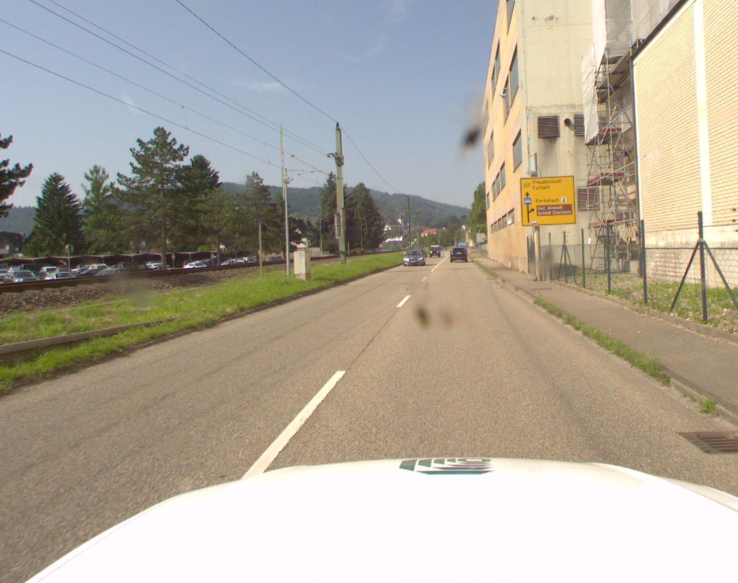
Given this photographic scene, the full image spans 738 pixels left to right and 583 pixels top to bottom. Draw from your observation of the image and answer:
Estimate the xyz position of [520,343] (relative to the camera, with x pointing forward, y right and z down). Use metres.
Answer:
(8.96, 2.50, 0.83)

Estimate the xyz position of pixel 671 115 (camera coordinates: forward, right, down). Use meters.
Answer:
(13.80, 8.13, -4.65)

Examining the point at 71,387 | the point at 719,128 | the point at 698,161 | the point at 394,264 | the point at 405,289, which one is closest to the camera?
the point at 71,387

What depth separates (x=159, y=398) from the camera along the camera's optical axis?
6.63 meters

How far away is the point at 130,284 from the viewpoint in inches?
712

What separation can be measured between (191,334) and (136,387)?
14.5ft

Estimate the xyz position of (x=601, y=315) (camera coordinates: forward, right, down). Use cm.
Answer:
(1121, 488, 49)

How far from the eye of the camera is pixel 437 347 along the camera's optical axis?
900 cm

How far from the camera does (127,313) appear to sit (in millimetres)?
13155

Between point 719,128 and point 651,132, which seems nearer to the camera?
point 719,128

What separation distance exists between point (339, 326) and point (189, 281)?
1033 centimetres

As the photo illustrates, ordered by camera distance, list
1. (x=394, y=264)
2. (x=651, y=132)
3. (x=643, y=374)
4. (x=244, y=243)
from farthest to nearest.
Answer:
(x=244, y=243) → (x=394, y=264) → (x=651, y=132) → (x=643, y=374)

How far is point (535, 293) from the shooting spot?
17.5 metres

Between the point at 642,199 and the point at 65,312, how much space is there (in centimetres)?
1578

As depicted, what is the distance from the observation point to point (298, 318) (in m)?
13.7

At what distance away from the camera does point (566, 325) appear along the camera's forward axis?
35.3 feet

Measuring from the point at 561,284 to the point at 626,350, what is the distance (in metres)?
12.7

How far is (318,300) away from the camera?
18735 mm

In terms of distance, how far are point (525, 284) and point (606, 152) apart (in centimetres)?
985

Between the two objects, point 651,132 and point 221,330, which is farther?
point 651,132

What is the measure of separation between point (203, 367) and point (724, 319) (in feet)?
26.1

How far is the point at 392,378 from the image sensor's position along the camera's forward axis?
6.93m

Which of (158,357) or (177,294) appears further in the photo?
(177,294)
